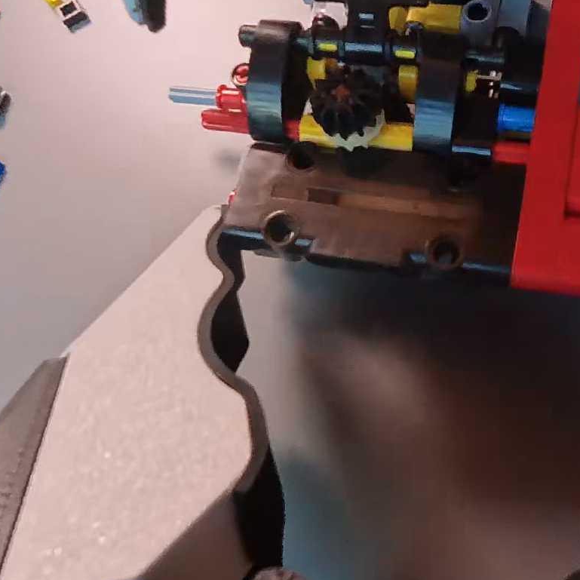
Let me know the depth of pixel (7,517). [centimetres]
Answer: 7.7 cm.
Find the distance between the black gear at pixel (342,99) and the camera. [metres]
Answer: 0.110 m.
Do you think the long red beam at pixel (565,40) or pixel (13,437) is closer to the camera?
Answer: Pixel (13,437).
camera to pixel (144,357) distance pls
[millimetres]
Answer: 96 mm.
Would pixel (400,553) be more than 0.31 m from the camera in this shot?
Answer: No.
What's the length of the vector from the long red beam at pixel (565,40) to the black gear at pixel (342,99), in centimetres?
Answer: 4.9 cm.
